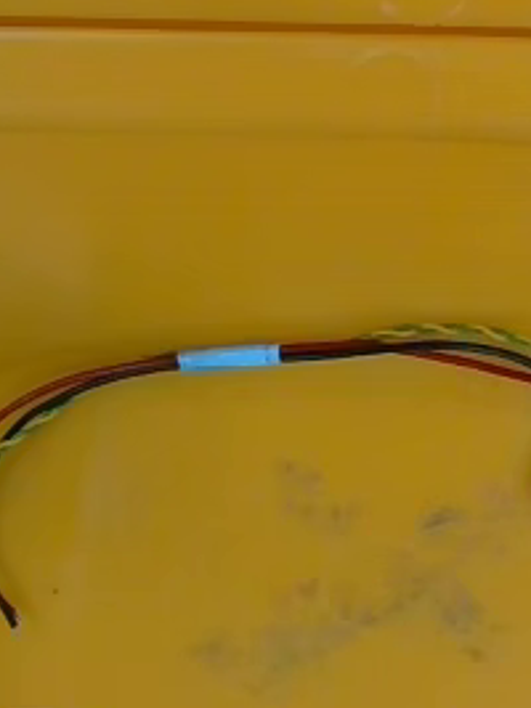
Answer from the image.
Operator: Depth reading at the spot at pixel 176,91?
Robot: Approximately 14.0 centimeters.
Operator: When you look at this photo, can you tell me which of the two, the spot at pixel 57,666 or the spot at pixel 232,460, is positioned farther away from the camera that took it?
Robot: The spot at pixel 57,666.
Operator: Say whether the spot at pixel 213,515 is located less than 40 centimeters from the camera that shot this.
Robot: Yes.
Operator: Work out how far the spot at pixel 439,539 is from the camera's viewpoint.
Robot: Approximately 25.2 centimeters.
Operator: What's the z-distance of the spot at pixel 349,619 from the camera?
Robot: Approximately 26.9 centimeters.
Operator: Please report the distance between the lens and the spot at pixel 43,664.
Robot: Approximately 29.2 centimeters.
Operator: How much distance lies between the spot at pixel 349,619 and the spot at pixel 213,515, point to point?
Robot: Approximately 4.4 centimeters.
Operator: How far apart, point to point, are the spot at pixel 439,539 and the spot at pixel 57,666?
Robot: Approximately 11.1 centimeters.
